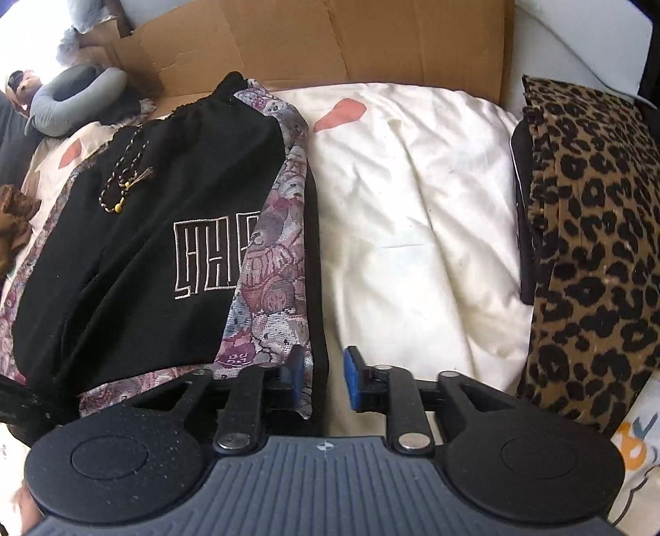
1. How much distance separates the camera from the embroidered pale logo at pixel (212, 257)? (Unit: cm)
Roughly 24.4 cm.
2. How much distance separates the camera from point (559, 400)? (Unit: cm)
Roughly 12.5 cm.
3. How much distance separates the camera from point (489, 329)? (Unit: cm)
Roughly 18.3 cm.
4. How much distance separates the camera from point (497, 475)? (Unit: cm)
Roughly 4.2 cm.
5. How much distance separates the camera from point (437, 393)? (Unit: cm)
Roughly 8.5 cm.
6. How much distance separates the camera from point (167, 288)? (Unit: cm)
Roughly 23.5 cm.
